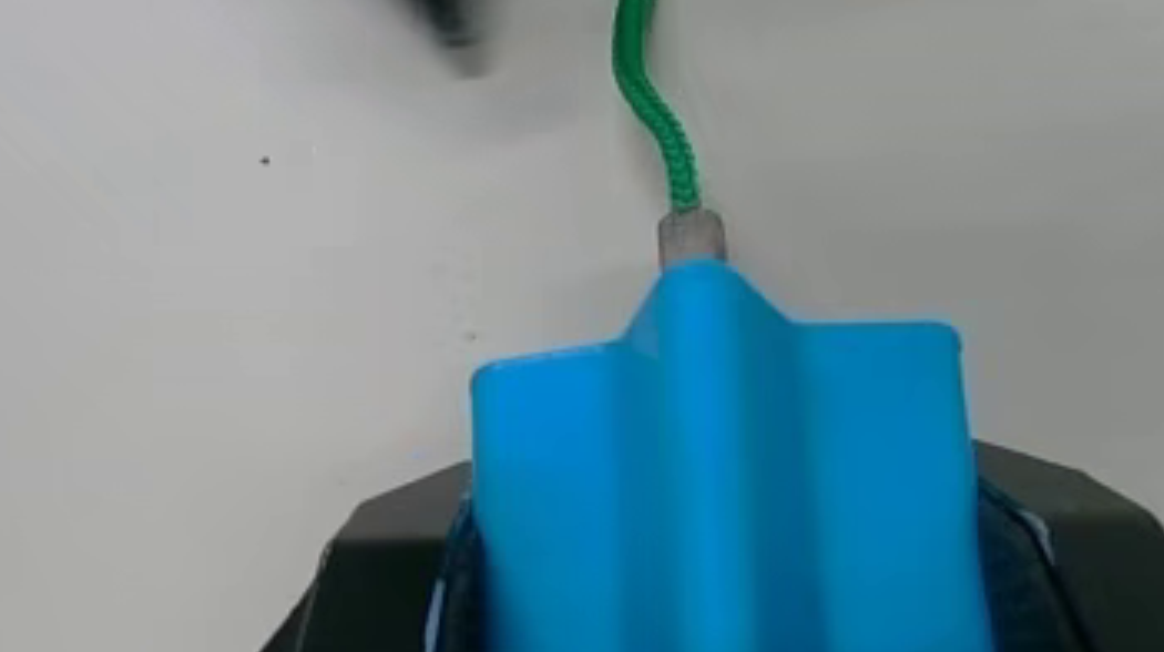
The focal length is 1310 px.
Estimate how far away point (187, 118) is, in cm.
12.4
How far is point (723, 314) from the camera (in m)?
0.078
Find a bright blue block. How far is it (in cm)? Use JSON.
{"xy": [723, 497], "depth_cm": 7.4}
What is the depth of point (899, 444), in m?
0.080
